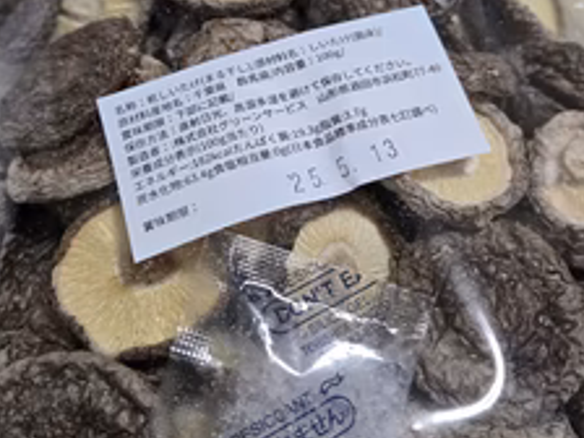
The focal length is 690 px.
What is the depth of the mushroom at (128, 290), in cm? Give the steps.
Edges: (51, 280), (222, 280)
Actual span ≈ 3.7 cm
Span in pixels = 222 - 51 = 171 px
Depth = focal length · actual span / span in pixels = 690 · 3.7 / 171 = 14.9 cm
